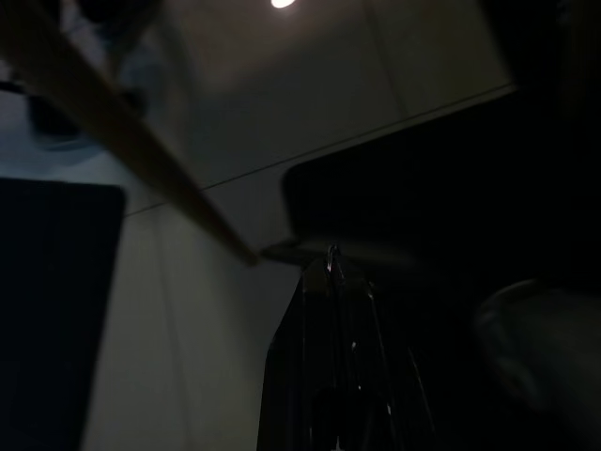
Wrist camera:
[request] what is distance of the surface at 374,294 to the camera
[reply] Its depth is about 84 mm.
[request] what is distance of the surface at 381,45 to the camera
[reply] Its depth is about 801 mm.
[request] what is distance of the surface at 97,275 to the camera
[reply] Its depth is about 843 mm.
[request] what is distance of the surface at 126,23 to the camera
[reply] Its depth is about 944 mm.
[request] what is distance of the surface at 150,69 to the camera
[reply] Its depth is about 902 mm.
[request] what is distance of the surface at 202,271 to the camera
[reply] Its depth is about 784 mm.
